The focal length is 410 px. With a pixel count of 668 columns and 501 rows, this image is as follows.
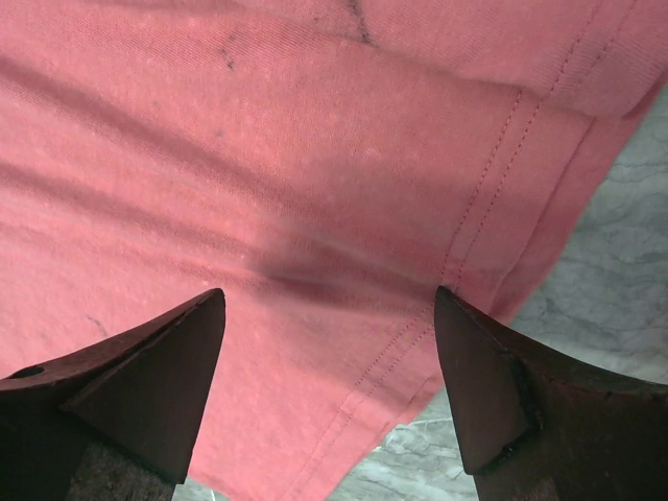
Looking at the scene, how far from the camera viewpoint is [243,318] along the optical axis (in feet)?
0.591

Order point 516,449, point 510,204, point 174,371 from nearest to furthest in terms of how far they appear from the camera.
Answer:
point 516,449 → point 174,371 → point 510,204

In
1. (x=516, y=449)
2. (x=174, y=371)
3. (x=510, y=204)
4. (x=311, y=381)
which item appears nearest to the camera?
(x=516, y=449)

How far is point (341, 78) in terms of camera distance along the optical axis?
0.123 metres

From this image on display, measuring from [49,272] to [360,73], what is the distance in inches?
7.09

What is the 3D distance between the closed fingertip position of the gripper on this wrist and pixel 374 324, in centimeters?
2.5

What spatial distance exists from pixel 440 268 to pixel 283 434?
133mm

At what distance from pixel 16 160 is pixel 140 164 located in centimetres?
6.2

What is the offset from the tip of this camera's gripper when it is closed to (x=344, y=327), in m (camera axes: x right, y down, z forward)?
(0.006, 0.014, 0.019)

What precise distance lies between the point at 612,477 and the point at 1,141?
222 mm

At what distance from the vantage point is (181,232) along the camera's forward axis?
0.165 meters

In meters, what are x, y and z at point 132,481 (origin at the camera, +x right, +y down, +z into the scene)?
(-0.044, 0.049, 0.085)

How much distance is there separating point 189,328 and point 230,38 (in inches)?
3.45

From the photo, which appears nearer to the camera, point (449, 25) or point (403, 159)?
point (449, 25)

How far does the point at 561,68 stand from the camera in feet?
0.343

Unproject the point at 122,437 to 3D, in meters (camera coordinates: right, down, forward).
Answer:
(-0.044, 0.038, 0.081)

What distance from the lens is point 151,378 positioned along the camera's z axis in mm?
93

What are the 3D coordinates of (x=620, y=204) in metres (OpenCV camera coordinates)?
(0.082, -0.013, 0.119)

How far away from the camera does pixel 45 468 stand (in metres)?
0.063

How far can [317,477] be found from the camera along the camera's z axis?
0.226 m

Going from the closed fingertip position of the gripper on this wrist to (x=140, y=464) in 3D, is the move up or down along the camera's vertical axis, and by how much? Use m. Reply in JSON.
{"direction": "down", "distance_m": 0.028}

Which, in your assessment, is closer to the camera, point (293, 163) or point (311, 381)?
point (293, 163)

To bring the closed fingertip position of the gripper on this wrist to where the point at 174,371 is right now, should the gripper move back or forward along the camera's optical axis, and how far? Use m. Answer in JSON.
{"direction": "back", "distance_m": 0.044}

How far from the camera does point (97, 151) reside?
0.157 meters

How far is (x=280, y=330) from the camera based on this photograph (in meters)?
0.178

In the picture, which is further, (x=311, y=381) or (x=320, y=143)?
(x=311, y=381)

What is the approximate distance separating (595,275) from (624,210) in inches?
0.91
